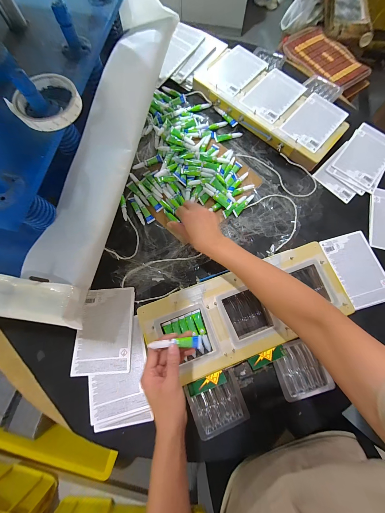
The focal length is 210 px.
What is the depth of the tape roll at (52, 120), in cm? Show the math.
Edges: (23, 123), (73, 82)
Actual size: about 9.3 cm
Size in pixels = sqrt((73 - 23)^2 + (123 - 82)^2) = 65 px
Distance from the camera = focal length * actual size / size in pixels = 210 * 9.3 / 65 = 30.0 cm
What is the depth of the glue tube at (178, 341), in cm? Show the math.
Edges: (147, 346), (201, 342)
Actual size: about 8.4 cm
Size in pixels = sqrt((201 - 147)^2 + (346 - 342)^2) = 54 px
Distance from the camera = focal length * actual size / size in pixels = 210 * 8.4 / 54 = 32.7 cm
